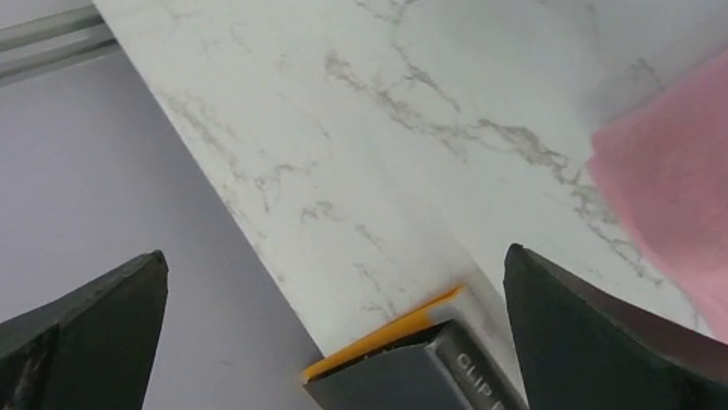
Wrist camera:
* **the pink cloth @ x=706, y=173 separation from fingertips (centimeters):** 10.1
